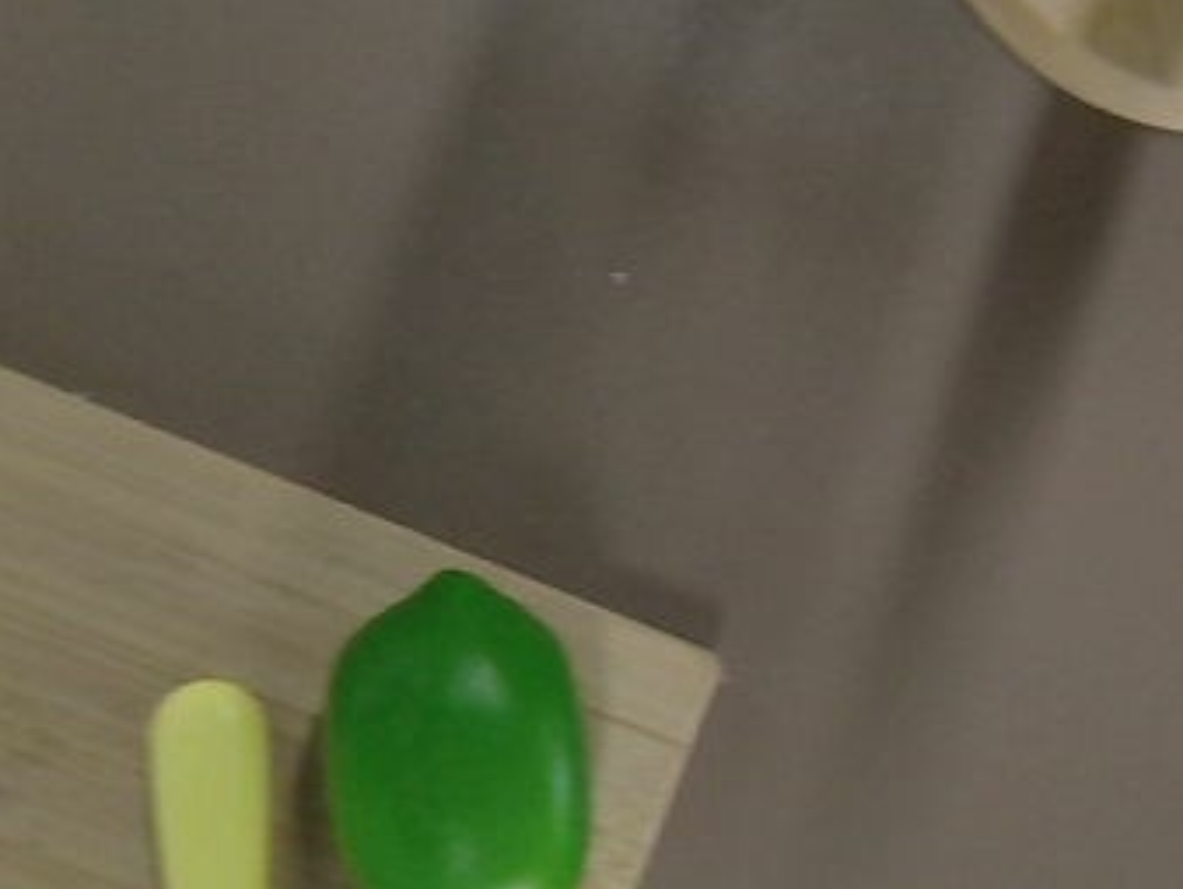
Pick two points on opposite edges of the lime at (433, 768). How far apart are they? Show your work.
True size: about 4.7 cm
Edges: (327, 768), (589, 768)
Apparent size = 589 - 327 = 262 px
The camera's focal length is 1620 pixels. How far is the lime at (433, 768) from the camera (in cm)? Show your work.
Depth = focal length * true size / apparent size = 1620 * 4.7 / 262 = 29.1 cm
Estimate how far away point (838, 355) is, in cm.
37.0
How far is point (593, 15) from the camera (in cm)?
36.6
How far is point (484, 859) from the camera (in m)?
0.293
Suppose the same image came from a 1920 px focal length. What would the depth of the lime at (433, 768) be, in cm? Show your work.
Depth = focal length * true size / apparent size = 1920 * 4.7 / 262 = 34.4 cm
